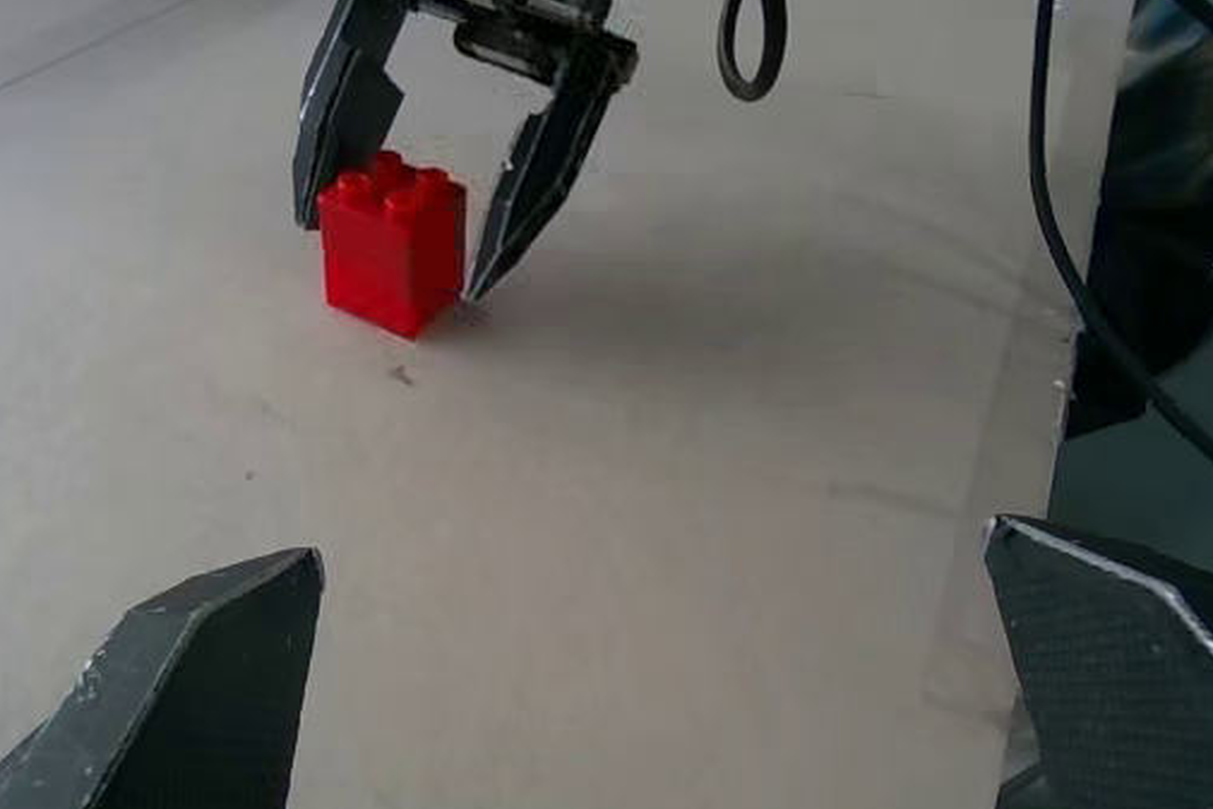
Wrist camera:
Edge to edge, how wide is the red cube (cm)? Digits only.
4.1
